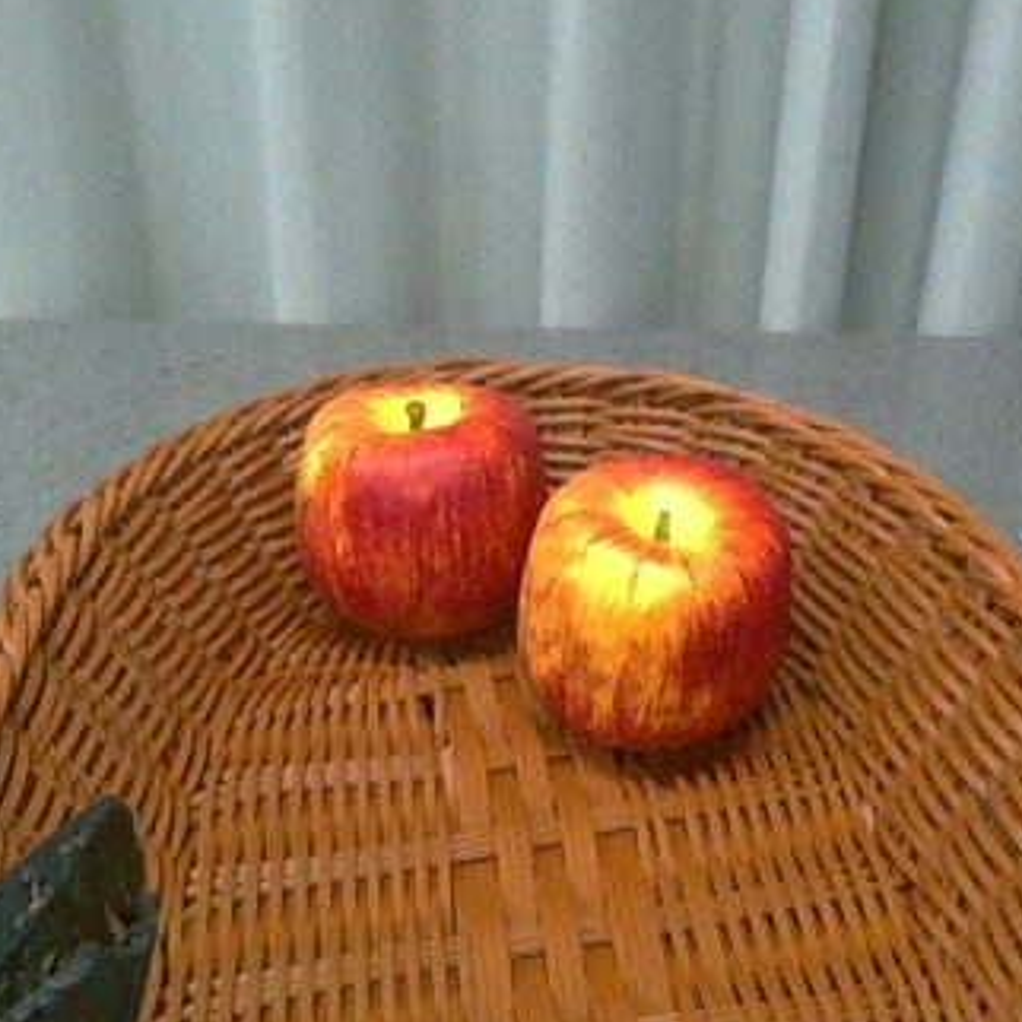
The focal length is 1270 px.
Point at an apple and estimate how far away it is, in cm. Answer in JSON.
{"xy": [652, 623], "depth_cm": 28.5}
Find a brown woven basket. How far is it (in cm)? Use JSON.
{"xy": [807, 1001], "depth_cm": 25.7}
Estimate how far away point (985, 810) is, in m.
0.273
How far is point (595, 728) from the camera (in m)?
0.304
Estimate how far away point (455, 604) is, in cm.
33.3
